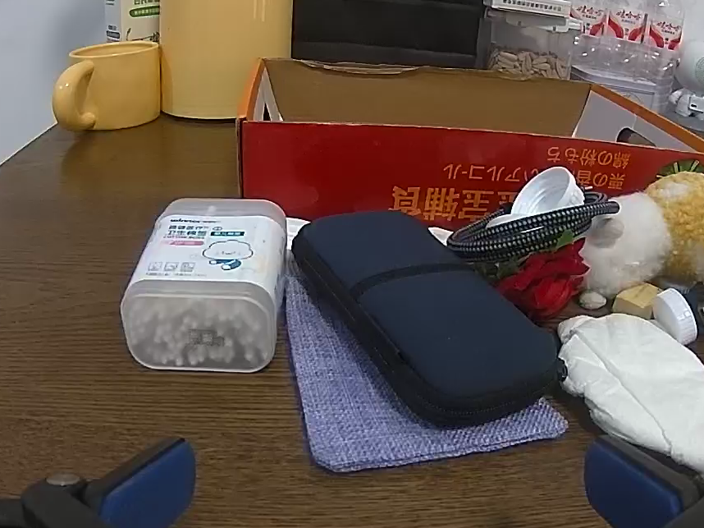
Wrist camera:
Operator: If the hand sits mid-frame, which side of it, right or left, has more room to spare because of the cotton swab tub @ <207, 285>?
[A] left [B] right
Robot: [B]
Operator: Pulling the open red cardboard box @ <477, 153> toward the side edge of the photo it's closest to: right or left?
[A] right [B] left
Robot: [A]
